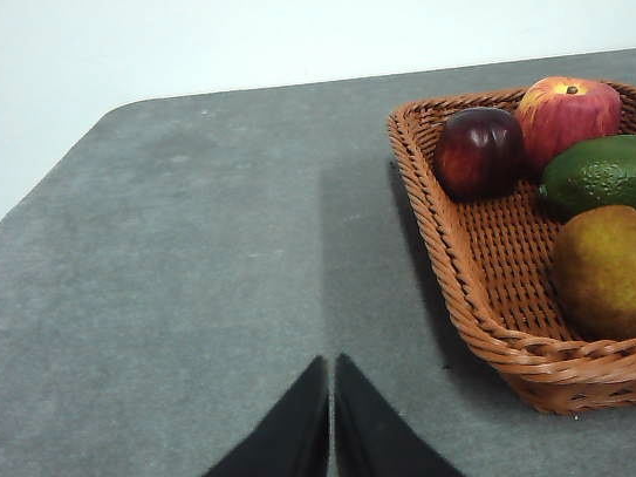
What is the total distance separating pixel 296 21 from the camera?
66.8cm

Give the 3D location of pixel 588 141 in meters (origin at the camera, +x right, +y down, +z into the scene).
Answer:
(0.172, -0.062, 0.336)

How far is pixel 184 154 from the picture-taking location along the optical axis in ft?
1.804

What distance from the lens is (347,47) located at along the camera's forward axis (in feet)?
2.255

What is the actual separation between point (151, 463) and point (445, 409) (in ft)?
0.451

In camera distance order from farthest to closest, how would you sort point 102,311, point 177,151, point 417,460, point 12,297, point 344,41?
1. point 344,41
2. point 177,151
3. point 12,297
4. point 102,311
5. point 417,460

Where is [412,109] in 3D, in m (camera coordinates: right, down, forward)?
(0.074, -0.101, 0.416)

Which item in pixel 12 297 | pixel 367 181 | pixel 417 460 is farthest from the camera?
pixel 367 181

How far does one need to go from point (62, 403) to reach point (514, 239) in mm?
279

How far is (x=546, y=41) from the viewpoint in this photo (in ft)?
2.276

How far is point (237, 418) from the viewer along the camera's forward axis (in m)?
0.259

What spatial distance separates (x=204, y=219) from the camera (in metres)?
0.429

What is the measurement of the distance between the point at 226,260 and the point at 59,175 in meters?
0.261

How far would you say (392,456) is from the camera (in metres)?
0.079

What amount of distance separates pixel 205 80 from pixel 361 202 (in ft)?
1.234

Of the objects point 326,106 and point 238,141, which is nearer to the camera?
point 238,141

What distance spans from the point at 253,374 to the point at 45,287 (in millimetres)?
181

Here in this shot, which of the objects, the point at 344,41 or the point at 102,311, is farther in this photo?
the point at 344,41

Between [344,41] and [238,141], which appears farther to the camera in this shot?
[344,41]

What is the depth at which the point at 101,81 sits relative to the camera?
2.299 ft

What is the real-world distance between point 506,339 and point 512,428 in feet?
0.201

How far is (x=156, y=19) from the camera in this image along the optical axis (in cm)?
66.2

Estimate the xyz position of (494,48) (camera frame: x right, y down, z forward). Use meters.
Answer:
(0.232, -0.249, 0.696)
